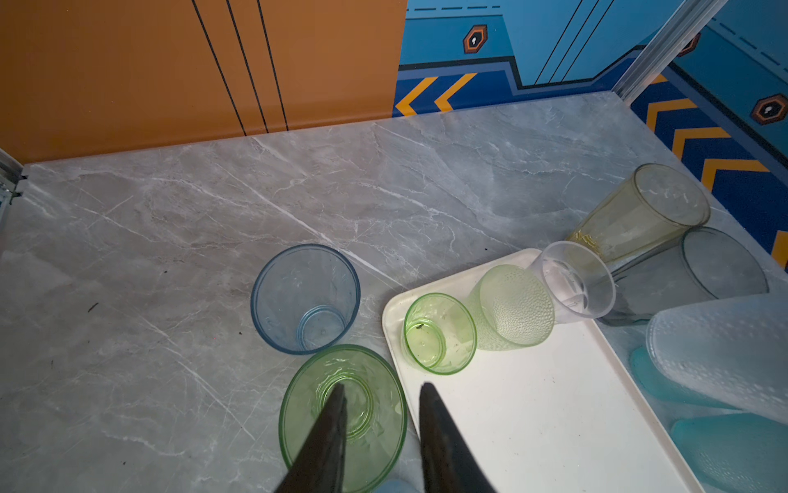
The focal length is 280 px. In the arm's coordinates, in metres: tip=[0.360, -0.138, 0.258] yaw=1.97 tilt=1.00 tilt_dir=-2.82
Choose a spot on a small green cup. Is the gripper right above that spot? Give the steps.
Small green cup: at (439, 327)
Going straight down, the gripper lands at: (364, 408)
Offset right in the image ≈ 0.099 m
Offset up in the image ≈ 0.084 m
Image right, in the arm's axes = (cos(yaw), sin(yaw)) = (cos(1.97), sin(1.97)) = (-0.389, 0.921)
Image up, in the arm's axes = (-sin(yaw), cos(yaw)) = (-0.921, -0.389)
Move = offset right × image right + offset up × image up = 0.099 × (-0.389, 0.921) + 0.084 × (-0.921, -0.389) = (-0.116, 0.059) m
New position = tip + move = (0.360, -0.138) + (-0.116, 0.059) = (0.244, -0.079) m
Distance to move = √((-0.116)² + 0.059²) = 0.130 m
Lined up (within 0.02 m)? 0.130 ≥ 0.02, so no
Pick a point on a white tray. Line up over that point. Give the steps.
White tray: at (554, 416)
Going straight down, the gripper lands at: (364, 408)
Offset right in the image ≈ 0.228 m
Offset up in the image ≈ -0.007 m
Image right, in the arm's axes = (cos(yaw), sin(yaw)) = (cos(1.97), sin(1.97)) = (-0.389, 0.921)
Image up, in the arm's axes = (-sin(yaw), cos(yaw)) = (-0.921, -0.389)
Move = offset right × image right + offset up × image up = 0.228 × (-0.389, 0.921) + (-0.007) × (-0.921, -0.389) = (-0.082, 0.213) m
New position = tip + move = (0.360, -0.138) + (-0.082, 0.213) = (0.278, 0.075) m
Distance to move = √((-0.082)² + 0.213²) = 0.228 m
Lined up to begin with (within 0.02 m)? 0.228 ≥ 0.02, so no
